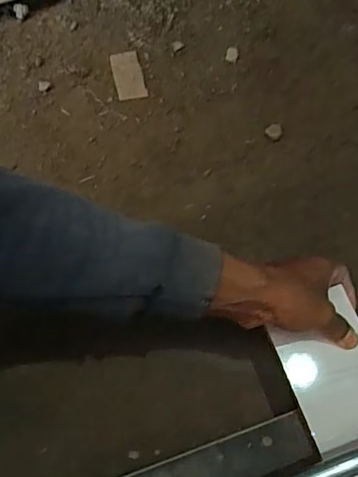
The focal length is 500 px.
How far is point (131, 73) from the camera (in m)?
0.634
